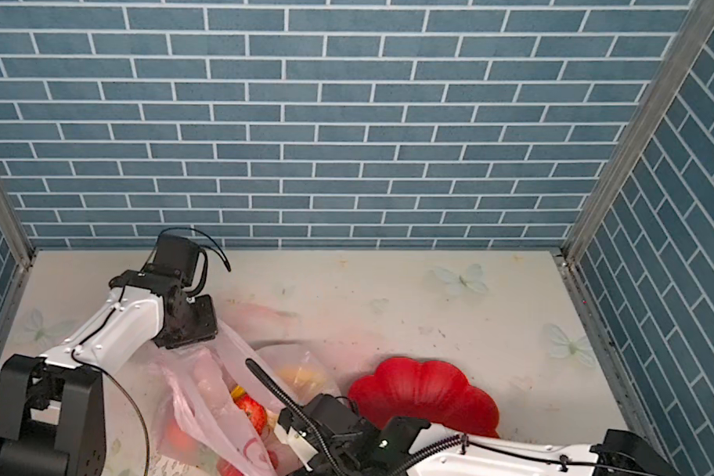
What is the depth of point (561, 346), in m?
1.089
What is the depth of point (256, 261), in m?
1.230
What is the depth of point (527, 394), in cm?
102.3
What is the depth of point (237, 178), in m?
1.128
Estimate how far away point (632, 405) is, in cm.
106.1
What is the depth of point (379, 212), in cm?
119.6
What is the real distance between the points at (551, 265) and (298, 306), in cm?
55.8
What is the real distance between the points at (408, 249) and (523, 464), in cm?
80.9
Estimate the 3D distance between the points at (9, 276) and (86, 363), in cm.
80.0
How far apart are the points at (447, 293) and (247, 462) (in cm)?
58.0
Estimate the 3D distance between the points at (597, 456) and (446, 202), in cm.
76.5
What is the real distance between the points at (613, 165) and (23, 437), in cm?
110.5
